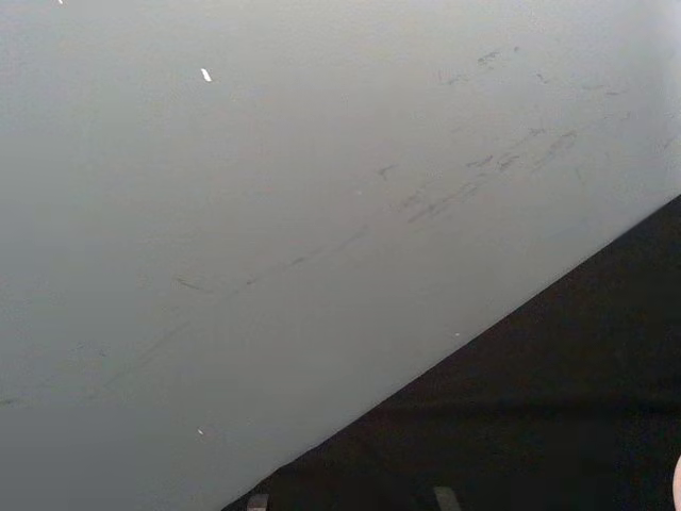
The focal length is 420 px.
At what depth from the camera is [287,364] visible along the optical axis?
41.4 centimetres

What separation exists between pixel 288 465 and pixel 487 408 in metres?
0.204

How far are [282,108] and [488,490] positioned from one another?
0.347 m

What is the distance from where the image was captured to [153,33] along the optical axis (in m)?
0.338

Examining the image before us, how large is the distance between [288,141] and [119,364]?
0.249 meters

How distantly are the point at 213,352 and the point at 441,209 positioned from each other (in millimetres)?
270

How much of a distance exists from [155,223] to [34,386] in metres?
0.169

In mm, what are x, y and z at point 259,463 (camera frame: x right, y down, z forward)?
(-84, 215, 418)

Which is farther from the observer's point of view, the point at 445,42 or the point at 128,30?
the point at 445,42

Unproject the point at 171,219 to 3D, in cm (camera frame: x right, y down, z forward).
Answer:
(-14.7, -2.5, 36.1)

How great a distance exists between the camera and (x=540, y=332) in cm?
43.4

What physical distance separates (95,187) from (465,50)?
0.374 metres

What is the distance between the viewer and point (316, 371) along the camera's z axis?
1.393 ft

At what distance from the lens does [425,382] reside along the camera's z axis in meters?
0.445

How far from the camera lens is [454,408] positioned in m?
0.387

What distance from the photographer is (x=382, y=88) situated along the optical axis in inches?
15.98

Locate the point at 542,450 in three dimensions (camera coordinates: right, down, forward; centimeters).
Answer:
(14.8, 15.0, 30.8)

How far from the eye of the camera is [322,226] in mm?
405

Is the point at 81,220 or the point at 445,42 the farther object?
the point at 445,42

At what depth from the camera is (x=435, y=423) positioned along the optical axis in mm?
381

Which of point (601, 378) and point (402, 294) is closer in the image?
point (601, 378)
